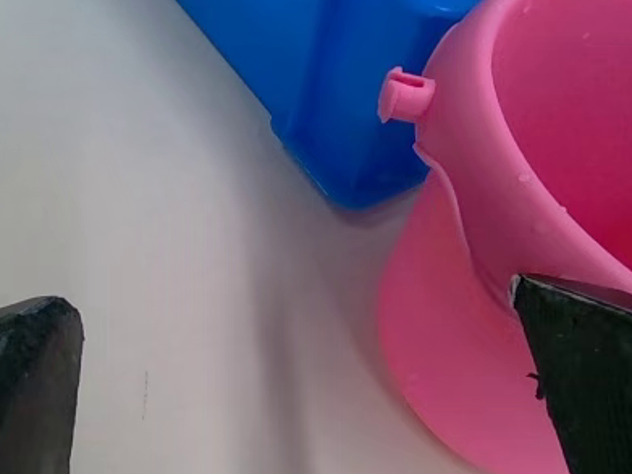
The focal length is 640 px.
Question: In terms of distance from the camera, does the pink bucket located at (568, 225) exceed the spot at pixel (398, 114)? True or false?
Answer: false

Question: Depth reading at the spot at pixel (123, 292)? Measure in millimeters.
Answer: Estimated at 189 mm.

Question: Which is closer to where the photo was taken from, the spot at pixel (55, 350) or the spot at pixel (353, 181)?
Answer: The spot at pixel (55, 350), by the look of it.

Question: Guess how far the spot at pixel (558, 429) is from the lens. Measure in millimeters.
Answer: 89 mm from the camera.

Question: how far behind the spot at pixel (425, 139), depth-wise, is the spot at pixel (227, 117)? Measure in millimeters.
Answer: About 111 mm further away.

